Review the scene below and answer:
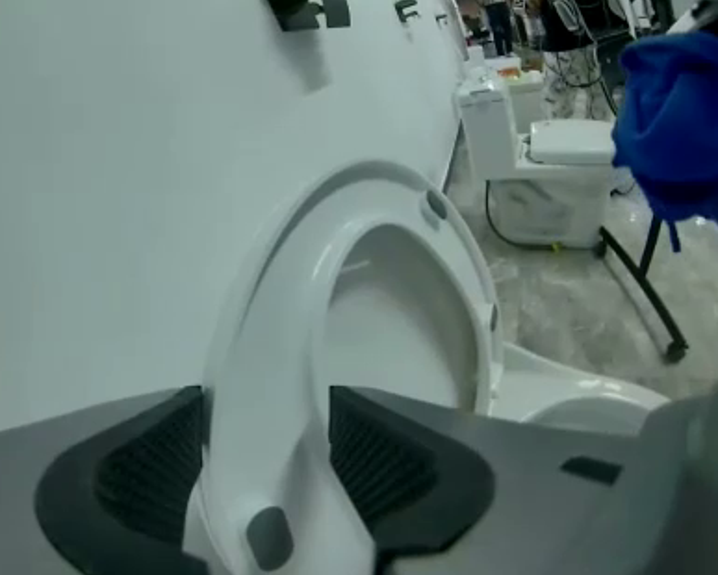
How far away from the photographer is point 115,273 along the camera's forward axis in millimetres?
232

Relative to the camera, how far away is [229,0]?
295mm

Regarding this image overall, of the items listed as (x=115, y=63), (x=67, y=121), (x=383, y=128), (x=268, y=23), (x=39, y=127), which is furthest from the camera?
(x=383, y=128)

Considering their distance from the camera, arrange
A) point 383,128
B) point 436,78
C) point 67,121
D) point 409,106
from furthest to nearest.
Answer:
point 436,78, point 409,106, point 383,128, point 67,121

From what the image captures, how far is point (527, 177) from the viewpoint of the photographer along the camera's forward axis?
3.159ft

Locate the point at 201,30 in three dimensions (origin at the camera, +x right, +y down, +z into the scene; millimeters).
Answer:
(-207, -387, 268)

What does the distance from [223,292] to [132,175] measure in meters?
0.203

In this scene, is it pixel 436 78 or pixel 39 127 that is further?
pixel 436 78

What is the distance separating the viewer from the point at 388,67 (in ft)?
2.889

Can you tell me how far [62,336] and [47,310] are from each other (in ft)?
0.107

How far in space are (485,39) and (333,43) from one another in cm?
419.6

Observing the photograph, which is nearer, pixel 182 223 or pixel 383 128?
pixel 182 223

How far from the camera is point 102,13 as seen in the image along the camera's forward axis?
143mm

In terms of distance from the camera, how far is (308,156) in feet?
1.678

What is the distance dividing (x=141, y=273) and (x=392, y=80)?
106.6cm

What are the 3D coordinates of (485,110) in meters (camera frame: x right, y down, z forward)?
(0.466, -0.578, 0.865)

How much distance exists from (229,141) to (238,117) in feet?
0.157

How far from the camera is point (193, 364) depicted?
1.095 ft

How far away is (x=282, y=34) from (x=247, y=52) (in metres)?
0.132

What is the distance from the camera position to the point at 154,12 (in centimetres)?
19.9

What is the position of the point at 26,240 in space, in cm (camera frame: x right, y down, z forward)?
(-30.8, -3.6, 14.2)

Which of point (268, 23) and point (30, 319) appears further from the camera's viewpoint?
point (268, 23)

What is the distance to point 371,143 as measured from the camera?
2.482ft
